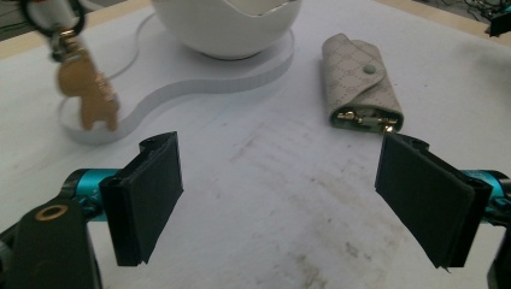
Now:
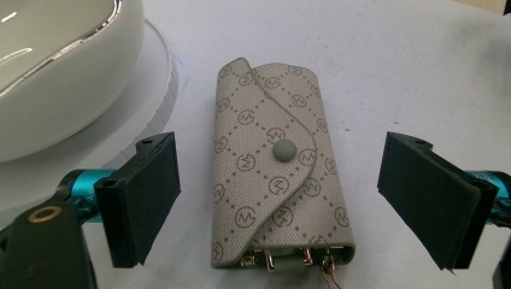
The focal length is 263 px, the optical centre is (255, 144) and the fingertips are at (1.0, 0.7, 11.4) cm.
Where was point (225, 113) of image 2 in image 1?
[334, 56]
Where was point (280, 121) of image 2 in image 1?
[366, 58]
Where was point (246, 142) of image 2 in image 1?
[348, 66]
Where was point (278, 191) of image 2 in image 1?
[367, 83]
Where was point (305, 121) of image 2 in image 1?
[377, 64]
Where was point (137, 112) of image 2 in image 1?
[272, 59]
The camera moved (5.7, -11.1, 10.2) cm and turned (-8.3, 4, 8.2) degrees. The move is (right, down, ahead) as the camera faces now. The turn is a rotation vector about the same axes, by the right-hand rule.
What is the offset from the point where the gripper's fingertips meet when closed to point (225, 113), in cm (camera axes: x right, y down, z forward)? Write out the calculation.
Same point in image 1: (334, 56)
Lens distortion: small
With the camera's turn undone = (334, 56) rotated by (8.3, -4, -8.2) degrees = (302, 3)
Parallax in y = 3 − 113 = -110 px
Pixels from centre = 3 − 144 = -141 px
Depth = (focal length × move down − pixels from centre × move ahead) / parallax = (263 × (-11.1) − (-141) × 10.2) / (-110) = (-2919.3 − (-1438.2)) / (-110) = -1481.1 / (-110) = 13.5 cm
Right of the camera = (x − centre x) × depth / focal length = (225 − 255) × 13.5 / 263 = -1.5 cm
Down from the camera = (y − centre y) × depth / focal length = (113 − 144) × 13.5 / 263 = -1.6 cm
From the fingertips = (right, down, depth) − fingertips = (-1.5, -1.6, 13.5) − (1.0, 0.7, 11.4) = (-2.5, -2.3, 2.1) cm
Between the fingers? no
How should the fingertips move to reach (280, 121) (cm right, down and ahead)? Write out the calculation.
Same point in image 1: (366, 58)
Lens distortion: small
With the camera's turn undone = (366, 58) rotated by (8.3, -4, -8.2) degrees = (335, 2)
Parallax in y = 2 − 121 = -119 px
Pixels from centre = 2 − 144 = -142 px
Depth = (focal length × move down − pixels from centre × move ahead) / parallax = (263 × (-11.1) − (-142) × 10.2) / (-119) = (-2919.3 − (-1448.4)) / (-119) = -1470.9 / (-119) = 12.4 cm
Right of the camera = (x − centre x) × depth / focal length = (280 − 255) × 12.4 / 263 = 1.2 cm
Down from the camera = (y − centre y) × depth / focal length = (121 − 144) × 12.4 / 263 = -1.1 cm
From the fingertips = (right, down, depth) − fingertips = (1.2, -1.1, 12.4) − (1.0, 0.7, 11.4) = (0.2, -1.8, 1.0) cm
Between the fingers? no
